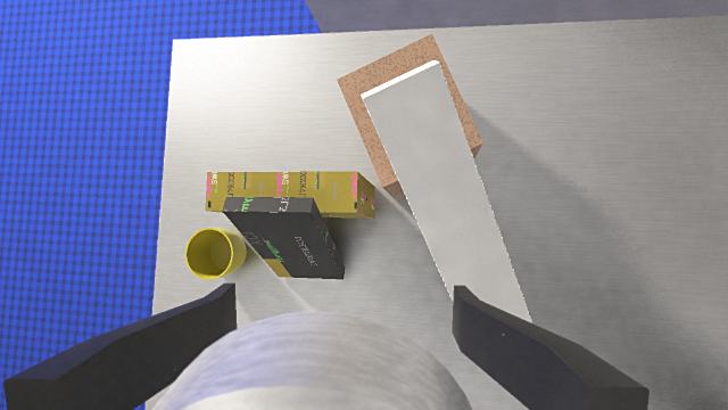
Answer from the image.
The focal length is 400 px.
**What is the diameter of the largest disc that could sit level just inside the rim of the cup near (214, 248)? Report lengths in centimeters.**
roughly 4.6cm

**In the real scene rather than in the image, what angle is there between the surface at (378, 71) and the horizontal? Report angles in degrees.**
roughly 0°

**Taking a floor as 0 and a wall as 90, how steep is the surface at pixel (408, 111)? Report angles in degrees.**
roughly 29°

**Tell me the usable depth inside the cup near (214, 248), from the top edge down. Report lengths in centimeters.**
roughly 3.5cm

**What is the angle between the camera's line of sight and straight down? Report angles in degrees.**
roughly 10°

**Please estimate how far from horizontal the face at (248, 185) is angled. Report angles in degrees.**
roughly 0°

